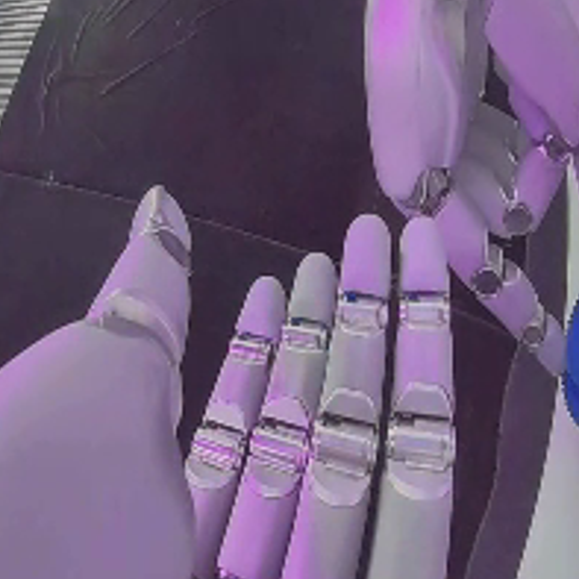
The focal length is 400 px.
Input: The point at x=157, y=98 closer than 0.44 meters to the lens? Answer yes or no.
Output: no
Input: The point at x=221, y=7 closer than 0.4 meters to the lens? Answer yes or no.
Output: no
Input: The point at x=245, y=227 closer than 2 meters to the lens? Answer yes or no.
Output: yes
Input: The point at x=227, y=204 closer than 0.5 meters to the lens? Answer yes or no.
Output: no
